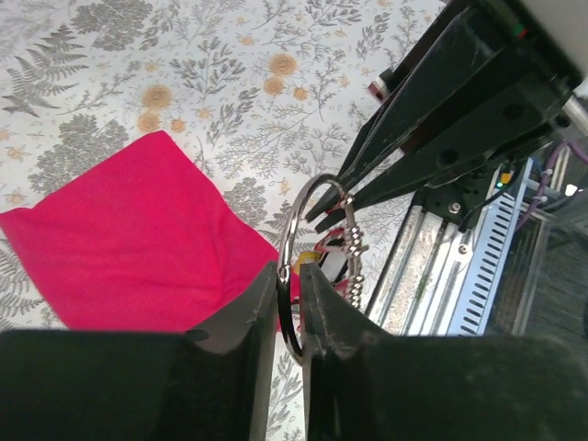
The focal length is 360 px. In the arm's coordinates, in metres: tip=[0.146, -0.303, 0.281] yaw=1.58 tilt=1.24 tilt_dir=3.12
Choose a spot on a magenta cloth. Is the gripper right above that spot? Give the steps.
Magenta cloth: at (138, 247)
Spot straight below the gripper: (272, 327)
Gap right in the picture: about -0.152 m
Gap up in the picture: about 0.084 m
Picture right, in the arm's axes = (cos(yaw), sin(yaw)) = (cos(1.58), sin(1.58)) = (-0.009, 1.000)
Picture up, in the arm's axes = (-sin(yaw), cos(yaw)) = (-1.000, -0.009)
Move = gap right * picture right + gap up * picture up = -0.152 * (-0.009, 1.000) + 0.084 * (-1.000, -0.009) = (-0.083, -0.153) m
Target = tip + move = (0.146, -0.303) + (-0.083, -0.153) = (0.063, -0.456) m
Distance to move = sqrt((-0.083)^2 + (-0.153)^2) = 0.174 m
Lined up (within 0.02 m)? 0.174 >= 0.02, so no
